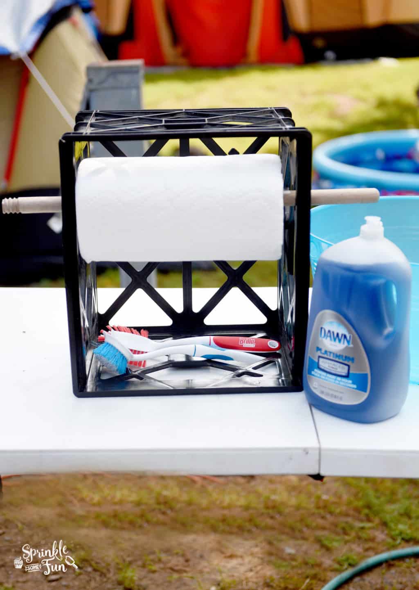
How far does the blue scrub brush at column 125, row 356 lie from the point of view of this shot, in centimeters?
134.0 centimeters.
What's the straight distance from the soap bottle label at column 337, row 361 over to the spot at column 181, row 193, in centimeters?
29.2 centimeters.
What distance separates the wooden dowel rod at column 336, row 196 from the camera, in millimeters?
1264 millimeters.
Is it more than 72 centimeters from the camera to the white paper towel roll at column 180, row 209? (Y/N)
Y.
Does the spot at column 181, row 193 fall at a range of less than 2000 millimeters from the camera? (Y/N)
Y.
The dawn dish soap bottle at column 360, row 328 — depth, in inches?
46.2 inches.
